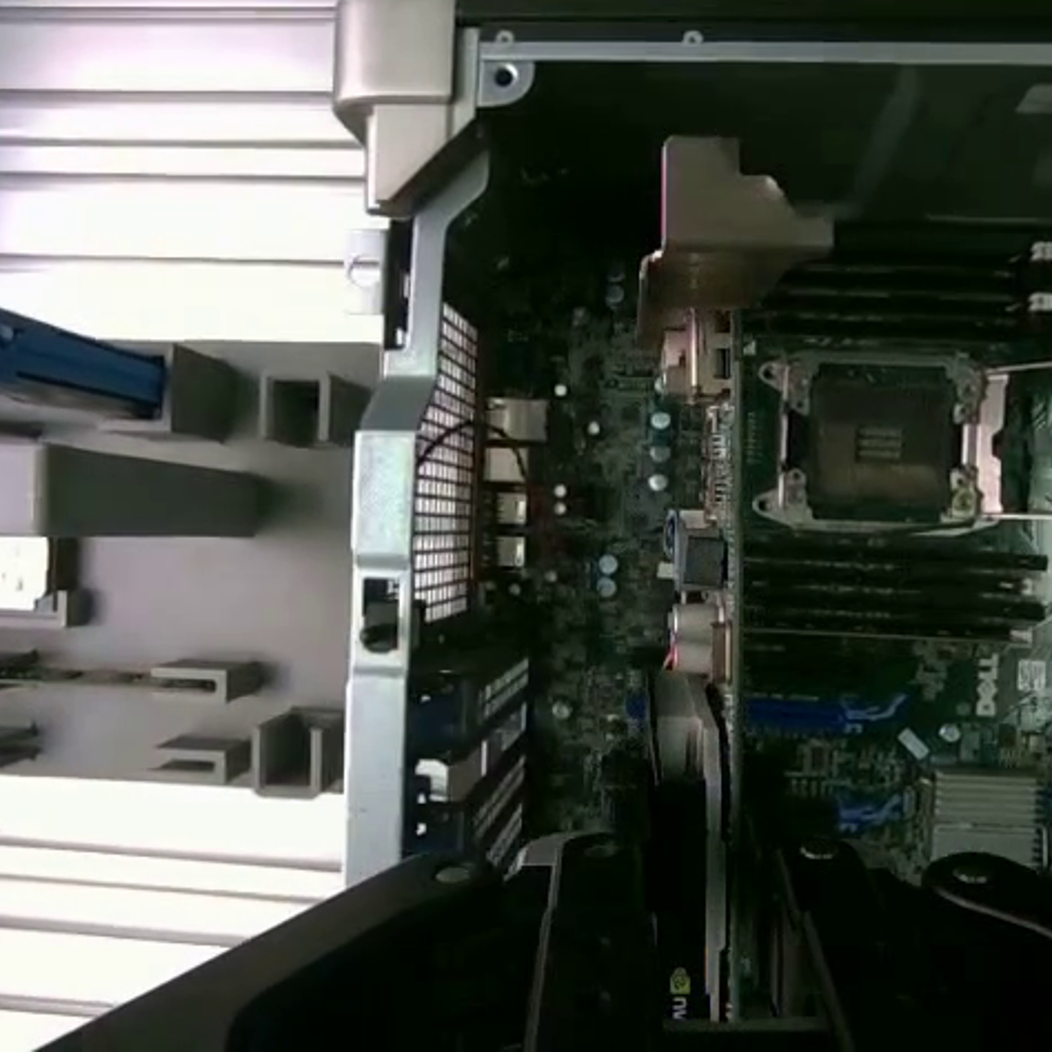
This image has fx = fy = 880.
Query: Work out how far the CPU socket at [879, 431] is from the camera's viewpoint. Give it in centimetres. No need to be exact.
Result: It's about 37cm away.
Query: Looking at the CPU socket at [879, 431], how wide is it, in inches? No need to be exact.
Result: roughly 3in
